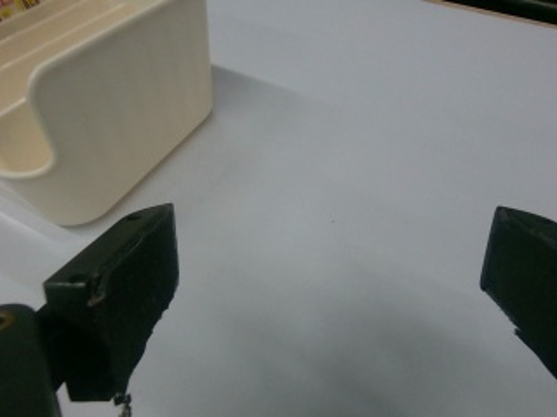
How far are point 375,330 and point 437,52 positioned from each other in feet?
0.832

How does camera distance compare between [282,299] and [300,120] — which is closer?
[282,299]

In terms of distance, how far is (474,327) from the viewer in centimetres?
17.0

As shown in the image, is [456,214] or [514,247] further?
[456,214]

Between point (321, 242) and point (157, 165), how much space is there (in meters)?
0.114

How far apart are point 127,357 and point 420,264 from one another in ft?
0.511

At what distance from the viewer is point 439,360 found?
16.1cm

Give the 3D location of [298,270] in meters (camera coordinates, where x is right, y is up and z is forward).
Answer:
(0.010, -0.031, 0.191)

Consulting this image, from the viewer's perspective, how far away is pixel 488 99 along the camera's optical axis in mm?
273

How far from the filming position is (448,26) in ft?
1.122

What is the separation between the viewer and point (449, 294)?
0.180 m

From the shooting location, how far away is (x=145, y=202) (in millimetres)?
222

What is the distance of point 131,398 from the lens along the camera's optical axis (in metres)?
0.156

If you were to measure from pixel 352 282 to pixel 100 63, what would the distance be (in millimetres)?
150

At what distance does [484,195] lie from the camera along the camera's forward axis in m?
0.217

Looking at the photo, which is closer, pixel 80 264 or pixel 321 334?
pixel 80 264

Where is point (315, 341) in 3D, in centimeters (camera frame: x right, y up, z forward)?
(1.7, -5.9, 16.8)

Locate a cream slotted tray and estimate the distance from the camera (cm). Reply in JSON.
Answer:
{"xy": [133, 96], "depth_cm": 18.6}
